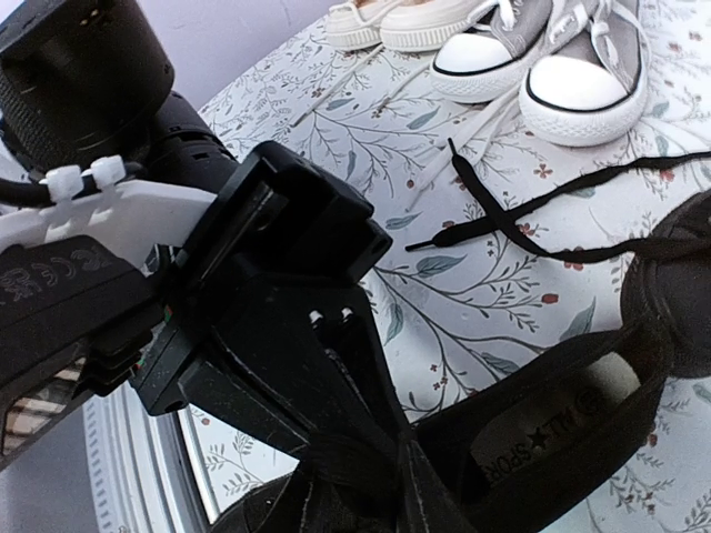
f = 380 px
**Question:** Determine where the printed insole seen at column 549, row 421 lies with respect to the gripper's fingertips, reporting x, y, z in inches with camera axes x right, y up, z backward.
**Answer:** (3.3, -0.7, -2.0)

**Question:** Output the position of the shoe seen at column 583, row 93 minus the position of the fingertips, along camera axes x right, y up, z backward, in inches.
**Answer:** (5.5, 6.2, -3.8)

